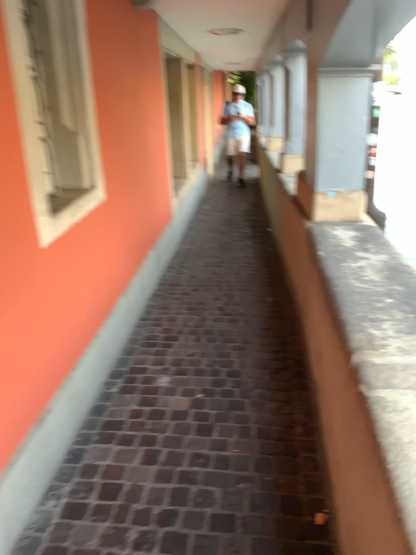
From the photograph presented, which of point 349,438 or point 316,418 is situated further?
point 316,418

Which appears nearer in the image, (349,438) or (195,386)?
(349,438)

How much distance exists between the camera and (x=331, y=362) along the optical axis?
5.22 ft

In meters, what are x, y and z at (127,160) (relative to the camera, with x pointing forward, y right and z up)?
(3.16, -0.55, 0.78)

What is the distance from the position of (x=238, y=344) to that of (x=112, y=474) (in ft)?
3.90

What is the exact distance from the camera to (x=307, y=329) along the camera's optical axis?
2.30 m

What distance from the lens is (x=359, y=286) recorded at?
1911mm

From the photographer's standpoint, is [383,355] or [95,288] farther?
[95,288]

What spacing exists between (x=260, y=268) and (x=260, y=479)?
2426 mm

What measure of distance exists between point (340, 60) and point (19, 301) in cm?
196

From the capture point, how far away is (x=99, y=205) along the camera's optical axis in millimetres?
2564

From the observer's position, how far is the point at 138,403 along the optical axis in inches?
91.4

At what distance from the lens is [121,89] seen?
2973 millimetres

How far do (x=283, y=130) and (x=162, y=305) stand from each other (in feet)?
7.59

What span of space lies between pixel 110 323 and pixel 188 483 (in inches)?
44.7

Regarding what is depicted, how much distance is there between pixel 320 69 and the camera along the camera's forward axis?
2.56m

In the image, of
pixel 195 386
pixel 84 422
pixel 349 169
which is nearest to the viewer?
pixel 84 422

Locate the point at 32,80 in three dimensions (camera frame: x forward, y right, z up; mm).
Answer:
(2154, -817, 905)

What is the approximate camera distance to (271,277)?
3873 millimetres

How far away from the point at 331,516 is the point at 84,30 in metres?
2.37

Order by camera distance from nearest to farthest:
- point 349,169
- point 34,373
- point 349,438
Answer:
point 349,438 → point 34,373 → point 349,169

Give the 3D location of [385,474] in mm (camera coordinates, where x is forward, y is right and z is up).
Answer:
(1005, 382, -430)

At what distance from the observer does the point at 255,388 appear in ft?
7.90
